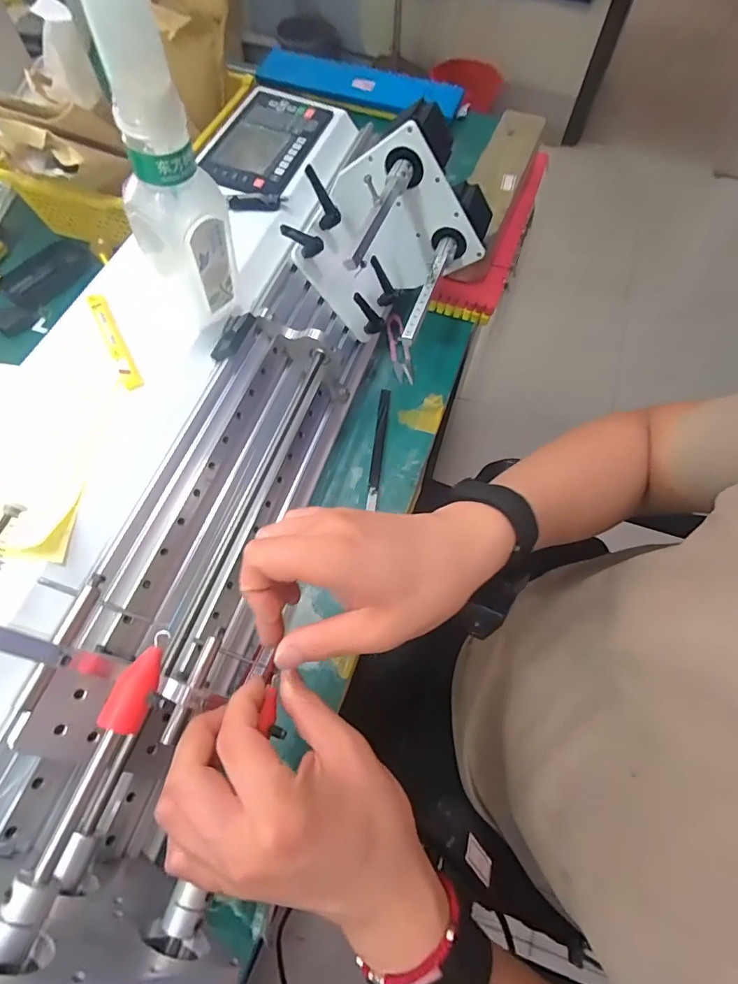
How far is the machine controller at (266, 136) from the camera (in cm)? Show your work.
Opposite edges: (294, 98), (233, 191)
Real span across the view ≈ 12.3 cm
Span in the image = √((294 - 233)² + (191 - 98)²) = 111 px
Focal length ≈ 470 px
Distance from the camera = focal length × real span / span in the image = 470 × 12.3 / 111 = 52.1 cm
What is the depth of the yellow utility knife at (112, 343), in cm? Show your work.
Opposite edges: (93, 294), (135, 390)
Real span across the view ≈ 8.5 cm
Span in the image = √((135 - 93)² + (390 - 294)²) = 105 px
Distance from the camera = focal length × real span / span in the image = 470 × 8.5 / 105 = 38.0 cm
